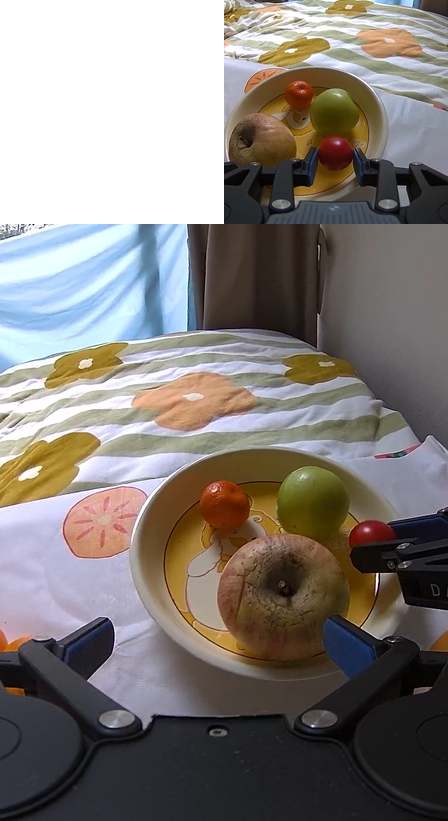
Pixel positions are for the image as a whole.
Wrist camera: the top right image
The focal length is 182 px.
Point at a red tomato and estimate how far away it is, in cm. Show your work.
Pixel: (335, 152)
Endpoints: (335, 135), (335, 170)
Size in pixels = 170 − 135 = 35 px
Real size ≈ 2.8 cm
Distance from the camera = focal length × real size / size in pixels = 182 × 2.8 / 35 = 14.6 cm
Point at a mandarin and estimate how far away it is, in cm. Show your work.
Pixel: (298, 94)
Endpoints: (295, 109), (301, 81)
Size in pixels = √((301 − 295)² + (109 − 81)²) = 29 px
Real size ≈ 3.9 cm
Distance from the camera = focal length × real size / size in pixels = 182 × 3.9 / 29 = 24.5 cm
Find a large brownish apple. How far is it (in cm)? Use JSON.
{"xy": [262, 140], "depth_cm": 14.7}
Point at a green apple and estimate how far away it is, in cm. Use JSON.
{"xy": [334, 111], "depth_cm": 18.6}
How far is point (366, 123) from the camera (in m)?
0.221
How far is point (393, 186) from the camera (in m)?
0.069
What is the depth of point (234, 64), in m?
0.370
